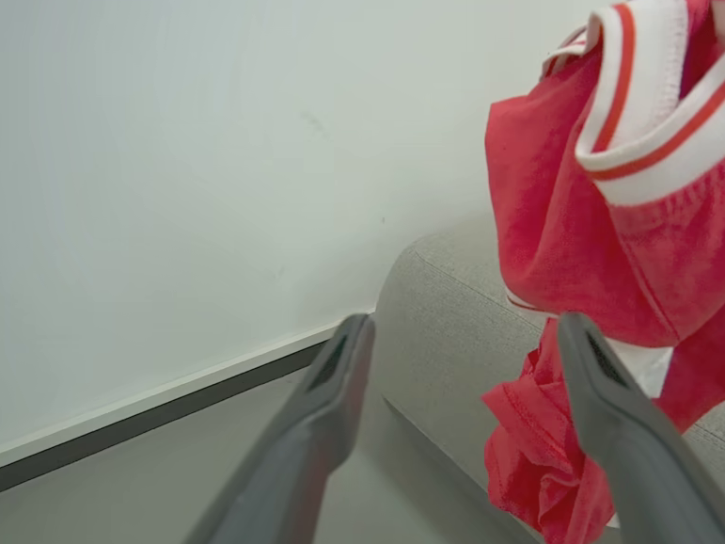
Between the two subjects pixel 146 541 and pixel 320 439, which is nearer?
pixel 320 439

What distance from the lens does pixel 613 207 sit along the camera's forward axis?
120 millimetres

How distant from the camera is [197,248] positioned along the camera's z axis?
2.232ft

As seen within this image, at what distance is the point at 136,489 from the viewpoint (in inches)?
25.92

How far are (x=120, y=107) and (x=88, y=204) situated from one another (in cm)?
11.6

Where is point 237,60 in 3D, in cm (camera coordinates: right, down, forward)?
(-14.9, -26.0, 61.3)

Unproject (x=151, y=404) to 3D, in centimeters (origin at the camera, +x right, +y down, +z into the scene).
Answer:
(-29.8, 19.2, 72.2)

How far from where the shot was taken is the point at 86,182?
1.908 feet

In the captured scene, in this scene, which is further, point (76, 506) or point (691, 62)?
point (76, 506)

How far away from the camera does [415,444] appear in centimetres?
70.9

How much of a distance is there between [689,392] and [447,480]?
21.88 inches

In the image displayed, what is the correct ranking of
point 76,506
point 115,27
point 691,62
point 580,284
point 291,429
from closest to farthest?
point 291,429
point 691,62
point 580,284
point 115,27
point 76,506

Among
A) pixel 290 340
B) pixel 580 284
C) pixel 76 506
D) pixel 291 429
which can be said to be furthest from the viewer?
pixel 290 340

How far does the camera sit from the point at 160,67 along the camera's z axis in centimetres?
57.3

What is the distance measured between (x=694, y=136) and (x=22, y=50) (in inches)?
23.62

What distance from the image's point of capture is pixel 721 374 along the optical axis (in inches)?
5.99

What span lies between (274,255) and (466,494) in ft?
1.501

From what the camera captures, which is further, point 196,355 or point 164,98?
point 196,355

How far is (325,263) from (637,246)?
0.706 meters

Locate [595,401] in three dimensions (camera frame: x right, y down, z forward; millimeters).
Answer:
(41, 23, 75)

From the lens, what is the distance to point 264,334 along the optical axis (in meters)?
0.802

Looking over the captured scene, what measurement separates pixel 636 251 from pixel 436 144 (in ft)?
2.478

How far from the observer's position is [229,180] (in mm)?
668
